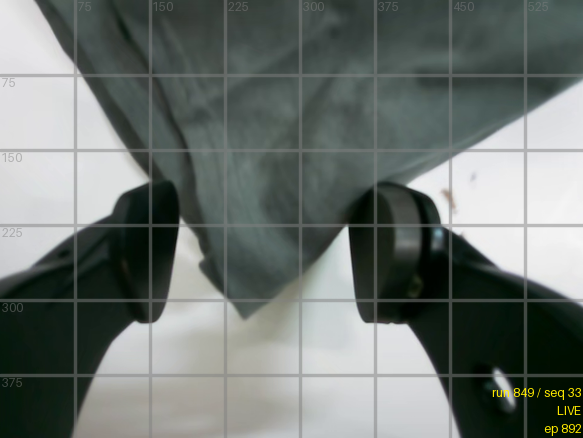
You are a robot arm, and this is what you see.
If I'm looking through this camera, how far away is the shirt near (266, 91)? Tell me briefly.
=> 12.1 centimeters or so.
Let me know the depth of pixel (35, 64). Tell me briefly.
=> Somewhere near 15.9 centimeters.
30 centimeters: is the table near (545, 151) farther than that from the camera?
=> nope
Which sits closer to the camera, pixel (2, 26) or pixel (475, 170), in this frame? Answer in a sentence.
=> The closer one is pixel (475, 170).
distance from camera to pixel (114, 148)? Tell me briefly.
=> Close to 15.3 centimeters.
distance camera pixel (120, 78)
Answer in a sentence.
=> It's about 14.4 centimeters away.
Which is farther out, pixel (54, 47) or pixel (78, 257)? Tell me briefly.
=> Looks like pixel (54, 47).
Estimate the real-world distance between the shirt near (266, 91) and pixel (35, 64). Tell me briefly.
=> Just about 13.0 centimeters.
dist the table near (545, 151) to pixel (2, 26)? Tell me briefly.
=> Somewhere around 25.2 centimeters.
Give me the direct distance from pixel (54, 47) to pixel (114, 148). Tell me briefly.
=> Just about 6.0 centimeters.
